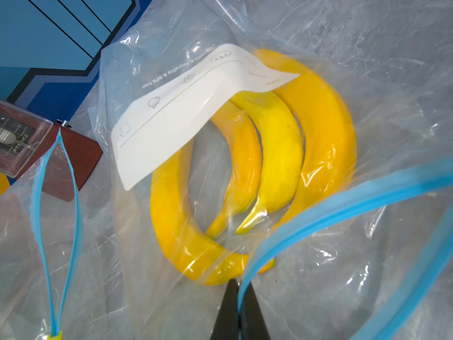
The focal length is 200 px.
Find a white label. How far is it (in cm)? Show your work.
Pixel: (164, 118)
Edges: (114, 156), (258, 60)
Size in pixels = sqrt((258 - 114)^2 + (156 - 60)^2) = 173 px
Real size ≈ 13.6 cm
Distance from the camera = focal length * real size / size in pixels = 200 * 13.6 / 173 = 15.7 cm
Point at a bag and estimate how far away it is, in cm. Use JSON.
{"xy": [381, 218], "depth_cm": 14.3}
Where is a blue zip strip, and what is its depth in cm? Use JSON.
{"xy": [381, 328], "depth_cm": 12.2}
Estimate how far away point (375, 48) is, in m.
0.197
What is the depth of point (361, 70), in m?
0.194
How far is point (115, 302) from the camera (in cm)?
20.2
